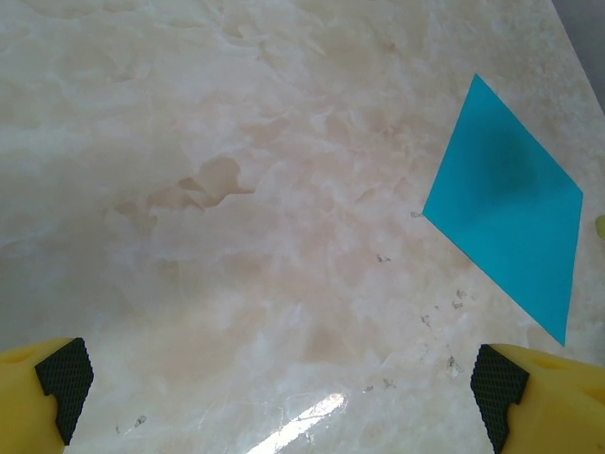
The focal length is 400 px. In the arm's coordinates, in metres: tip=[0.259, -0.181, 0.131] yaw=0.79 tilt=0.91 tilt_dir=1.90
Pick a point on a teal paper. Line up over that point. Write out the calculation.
Teal paper: pixel (503, 201)
Going straight down, the gripper lands at: (160, 356)
Gap right in the picture ≈ 0.302 m
Gap up in the picture ≈ 0.137 m
Picture right, in the arm's axes = (cos(yaw), sin(yaw)) = (cos(0.79), sin(0.79)) = (0.704, 0.710)
Picture up, in the arm's axes = (-sin(yaw), cos(yaw)) = (-0.710, 0.704)
Move = gap right * picture right + gap up * picture up = 0.302 * (0.704, 0.710) + 0.137 * (-0.710, 0.704) = (0.115, 0.311) m
Target = tip + move = (0.259, -0.181) + (0.115, 0.311) = (0.374, 0.130) m
Length of the move = sqrt(0.115^2 + 0.311^2) = 0.332 m
Lined up to begin with (within 0.02 m)? 0.332 >= 0.02, so no
